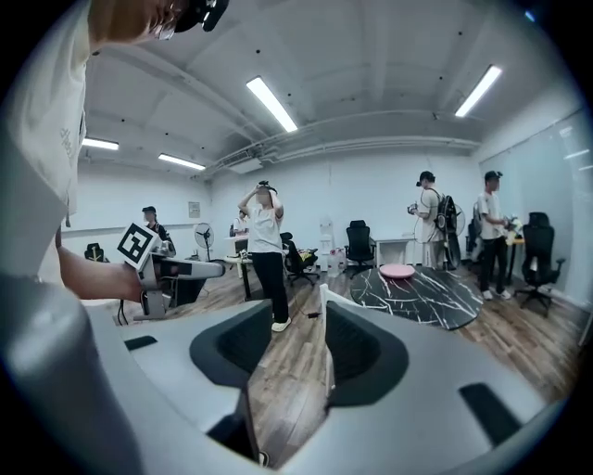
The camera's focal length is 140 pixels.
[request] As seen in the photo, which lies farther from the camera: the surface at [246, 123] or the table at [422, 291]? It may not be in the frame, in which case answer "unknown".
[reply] The surface at [246, 123].
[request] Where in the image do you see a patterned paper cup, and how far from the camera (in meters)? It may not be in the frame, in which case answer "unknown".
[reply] unknown
